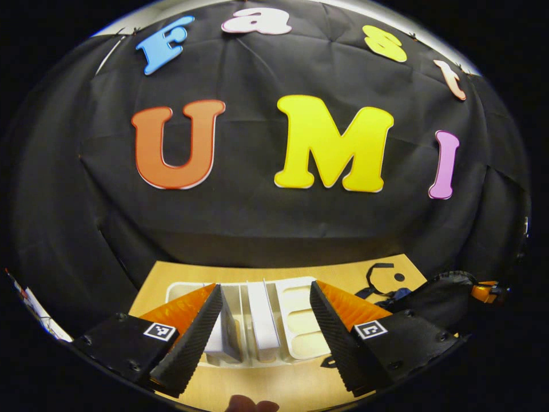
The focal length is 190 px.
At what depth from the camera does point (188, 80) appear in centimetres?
31.9

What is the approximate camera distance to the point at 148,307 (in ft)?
1.11

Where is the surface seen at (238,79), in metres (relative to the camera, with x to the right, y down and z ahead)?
(-0.082, -0.348, 0.330)

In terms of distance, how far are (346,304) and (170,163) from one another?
481 millimetres

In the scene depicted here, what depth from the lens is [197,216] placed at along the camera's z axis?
0.47m

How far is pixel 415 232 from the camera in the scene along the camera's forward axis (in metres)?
0.56

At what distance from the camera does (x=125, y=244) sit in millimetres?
501

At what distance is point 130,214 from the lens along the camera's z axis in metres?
0.45

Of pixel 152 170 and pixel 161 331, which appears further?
pixel 152 170

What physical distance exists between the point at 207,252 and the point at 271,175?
34.2cm

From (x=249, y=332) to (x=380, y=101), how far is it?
76.0 cm

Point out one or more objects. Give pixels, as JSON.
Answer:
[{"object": "white bookshelf", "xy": [301, 323]}, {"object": "schoolbag", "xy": [437, 297]}]

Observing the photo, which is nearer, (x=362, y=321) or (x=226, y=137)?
(x=362, y=321)

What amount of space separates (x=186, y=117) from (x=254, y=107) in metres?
0.17

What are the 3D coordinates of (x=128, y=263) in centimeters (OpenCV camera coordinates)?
(-61.4, 27.7, 54.8)

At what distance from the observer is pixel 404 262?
598 mm

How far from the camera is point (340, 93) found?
1.132 ft

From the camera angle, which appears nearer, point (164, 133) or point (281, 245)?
point (164, 133)
